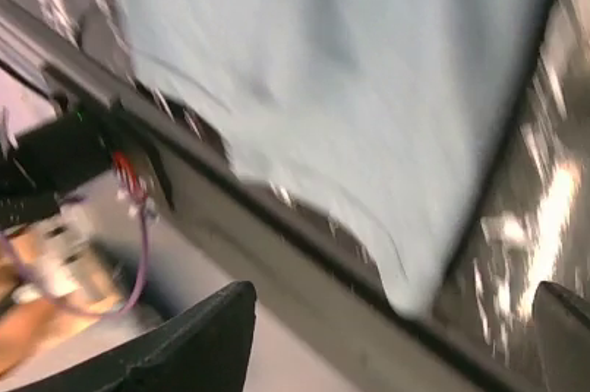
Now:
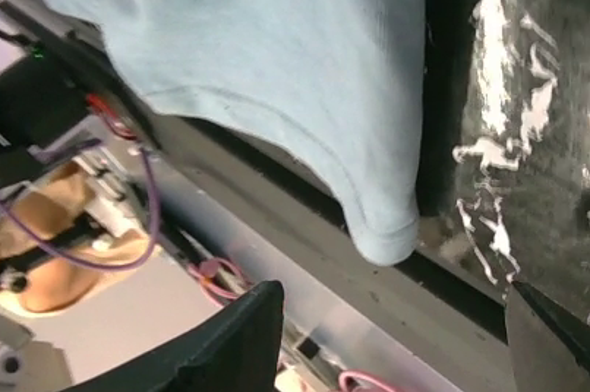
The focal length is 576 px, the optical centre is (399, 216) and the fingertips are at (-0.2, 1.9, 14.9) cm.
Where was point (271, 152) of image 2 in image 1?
[294, 221]
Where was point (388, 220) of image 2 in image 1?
[422, 272]
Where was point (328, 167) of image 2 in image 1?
[370, 230]
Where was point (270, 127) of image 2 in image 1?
[327, 197]
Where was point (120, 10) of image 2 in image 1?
[257, 100]
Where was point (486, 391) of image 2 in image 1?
out of view
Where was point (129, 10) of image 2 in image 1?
[264, 101]
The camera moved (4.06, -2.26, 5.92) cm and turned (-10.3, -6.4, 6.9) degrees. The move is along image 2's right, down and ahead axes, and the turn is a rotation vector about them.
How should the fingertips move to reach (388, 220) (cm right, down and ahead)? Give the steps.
Match in image 1: (422, 272)
Lens distortion: small
Without the rotation = (422, 272) rotated by (10.3, 6.4, -6.9) degrees = (487, 161)
Shift in x = 487 - 388 = 99 px
Pixels from centre = 487 - 399 = 88 px
Depth = (focal length * move right - pixels from centre * move ahead) / shift = (576 * 4.06 - 88 * 5.92) / 99 = (2338.56 - 520.96) / 99 = 1817.6 / 99 = 18.4 cm
Right of the camera = (x - centre x) * depth / focal length = (388 - 399) * 18.4 / 576 = -0.4 cm
Down from the camera = (y - centre y) * depth / focal length = (220 - 216) * 18.4 / 576 = 0.1 cm
Offset = (right, down, depth) - fingertips = (-0.4, 0.1, 18.4) - (-0.2, 1.9, 14.9) = (-0.2, -1.8, 3.5) cm
Would closing now pinch that exact spot? no
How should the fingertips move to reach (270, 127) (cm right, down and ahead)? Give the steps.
Match in image 1: (327, 197)
Lens distortion: small
Without the rotation = (327, 197) rotated by (10.3, 6.4, -6.9) degrees = (383, 97)
Shift in x = 383 - 270 = 113 px
Pixels from centre = 383 - 399 = -16 px
Depth = (focal length * move right - pixels from centre * move ahead) / shift = (576 * 4.06 - (-16) * 5.92) / 113 = (2338.56 - (-94.72)) / 113 = 2433.28 / 113 = 21.5 cm
Right of the camera = (x - centre x) * depth / focal length = (270 - 399) * 21.5 / 576 = -4.8 cm
Down from the camera = (y - centre y) * depth / focal length = (127 - 216) * 21.5 / 576 = -3.3 cm
Offset = (right, down, depth) - fingertips = (-4.8, -3.3, 21.5) - (-0.2, 1.9, 14.9) = (-4.6, -5.2, 6.6) cm
Would closing now pinch that exact spot? no
